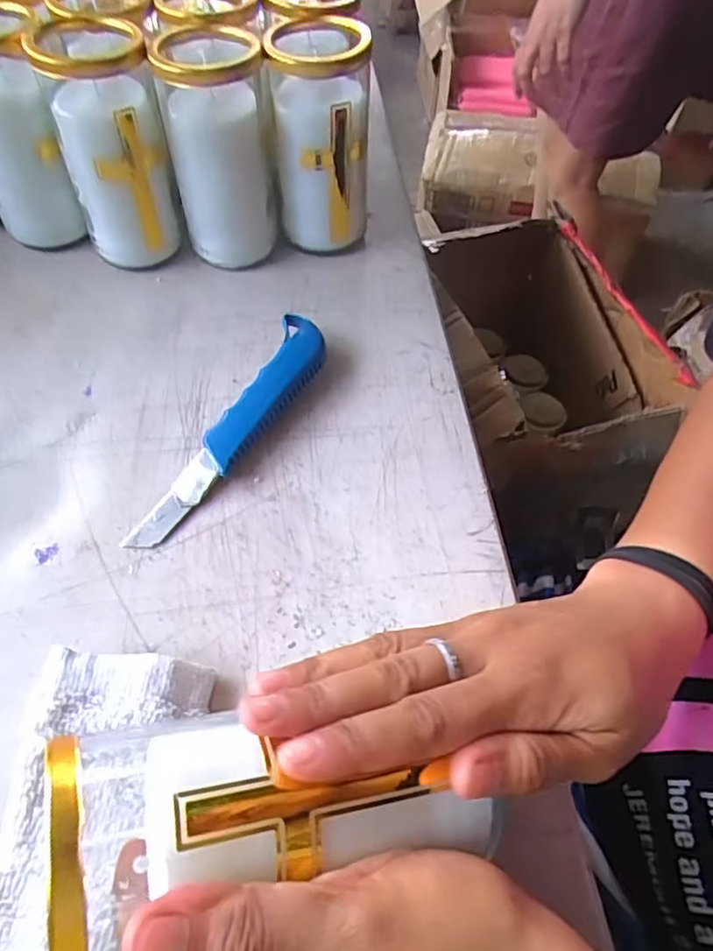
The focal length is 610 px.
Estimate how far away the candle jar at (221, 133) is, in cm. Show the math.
Opposite edges: (201, 25), (226, 268)
Real span parallel to the image plane ~ 16.9 cm
Span in pixels = sqrt((226 - 201)**2 + (268 - 25)**2) = 244 px
Depth = focal length * real span / span in pixels = 610 * 16.9 / 244 = 42.2 cm
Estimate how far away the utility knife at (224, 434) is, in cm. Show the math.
Opposite edges: (313, 322), (152, 549)
Real span parallel to the image plane ~ 16.5 cm
Span in pixels = sqrt((313 - 152)**2 + (549 - 322)**2) = 278 px
Depth = focal length * real span / span in pixels = 610 * 16.5 / 278 = 36.2 cm
